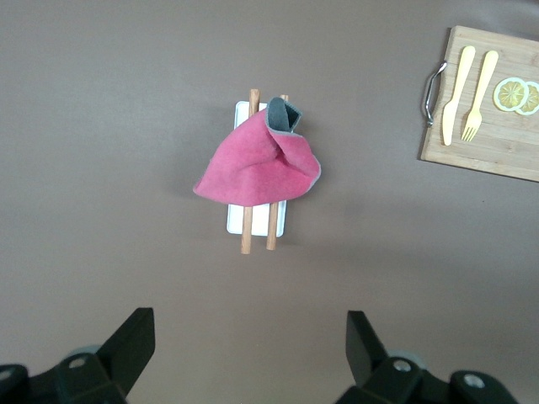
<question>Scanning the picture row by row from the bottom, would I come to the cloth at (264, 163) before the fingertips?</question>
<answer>No.</answer>
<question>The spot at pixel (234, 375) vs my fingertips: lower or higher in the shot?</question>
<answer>In the shot, the spot at pixel (234, 375) appears lower than the fingertips.</answer>
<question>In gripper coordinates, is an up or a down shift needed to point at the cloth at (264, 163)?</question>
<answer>You'd move up.</answer>
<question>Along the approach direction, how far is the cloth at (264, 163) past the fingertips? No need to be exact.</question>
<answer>Looks like 33 centimetres.</answer>
